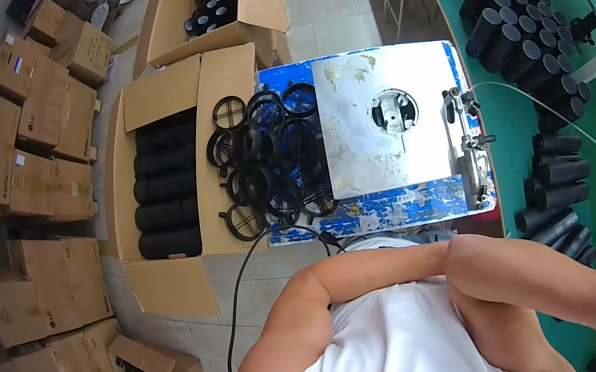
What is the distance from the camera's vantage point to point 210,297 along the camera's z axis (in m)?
0.862

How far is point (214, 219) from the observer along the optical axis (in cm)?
70.8

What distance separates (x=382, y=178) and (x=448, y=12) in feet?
1.932

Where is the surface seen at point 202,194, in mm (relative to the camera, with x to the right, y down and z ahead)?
(-265, 26, 726)

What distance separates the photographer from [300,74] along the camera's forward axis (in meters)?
0.725

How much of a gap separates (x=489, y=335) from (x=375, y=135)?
0.409m

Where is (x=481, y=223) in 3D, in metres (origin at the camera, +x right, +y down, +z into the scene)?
(0.867, 0.200, 1.093)

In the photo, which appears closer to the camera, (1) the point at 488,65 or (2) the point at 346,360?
(2) the point at 346,360

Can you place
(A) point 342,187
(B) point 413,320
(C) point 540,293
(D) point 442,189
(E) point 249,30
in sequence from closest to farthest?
1. (C) point 540,293
2. (B) point 413,320
3. (A) point 342,187
4. (D) point 442,189
5. (E) point 249,30

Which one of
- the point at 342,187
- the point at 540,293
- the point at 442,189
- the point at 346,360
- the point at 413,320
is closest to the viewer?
the point at 540,293

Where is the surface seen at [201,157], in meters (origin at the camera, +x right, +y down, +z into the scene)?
(-0.274, -0.075, 0.737)

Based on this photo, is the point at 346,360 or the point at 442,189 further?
the point at 442,189

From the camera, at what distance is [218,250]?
2.289ft

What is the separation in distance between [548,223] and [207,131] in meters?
0.965

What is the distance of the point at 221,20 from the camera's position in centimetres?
102.2

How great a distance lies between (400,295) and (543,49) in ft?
2.133

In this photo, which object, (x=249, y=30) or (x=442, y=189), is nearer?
(x=442, y=189)

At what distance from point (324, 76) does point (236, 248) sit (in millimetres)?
472

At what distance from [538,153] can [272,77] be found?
2.550ft

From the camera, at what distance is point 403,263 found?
1.199ft

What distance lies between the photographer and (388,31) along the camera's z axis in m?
1.341

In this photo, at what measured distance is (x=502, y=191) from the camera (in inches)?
21.95

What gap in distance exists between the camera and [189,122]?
906 mm
